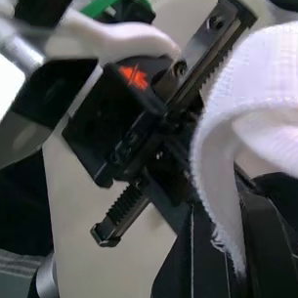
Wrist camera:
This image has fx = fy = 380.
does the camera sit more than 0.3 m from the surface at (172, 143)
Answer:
nope
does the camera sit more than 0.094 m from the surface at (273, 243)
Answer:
nope
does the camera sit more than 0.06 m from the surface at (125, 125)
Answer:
yep
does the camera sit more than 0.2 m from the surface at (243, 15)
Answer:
nope
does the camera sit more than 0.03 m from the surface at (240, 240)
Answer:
yep
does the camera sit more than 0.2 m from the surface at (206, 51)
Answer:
nope
